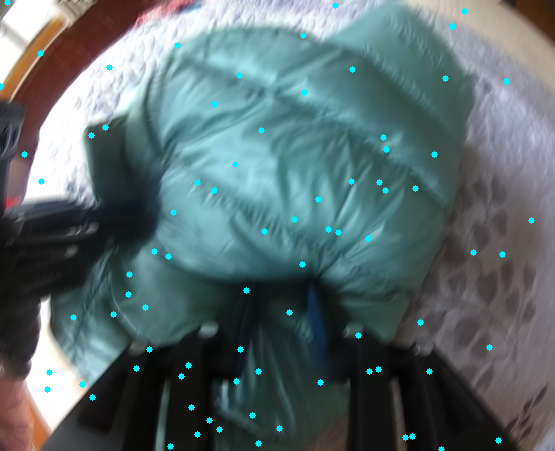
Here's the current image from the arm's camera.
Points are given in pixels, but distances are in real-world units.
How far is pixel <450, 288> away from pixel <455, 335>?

4.4 centimeters

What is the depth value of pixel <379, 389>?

5.0 centimeters

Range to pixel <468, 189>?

16.9 centimeters

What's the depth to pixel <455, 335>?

14.5 centimeters

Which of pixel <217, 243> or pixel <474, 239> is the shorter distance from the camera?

pixel <217, 243>

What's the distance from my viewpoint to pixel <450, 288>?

15.7 centimeters

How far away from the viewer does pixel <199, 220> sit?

11.7 centimeters

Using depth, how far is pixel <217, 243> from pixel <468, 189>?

22.6 centimeters

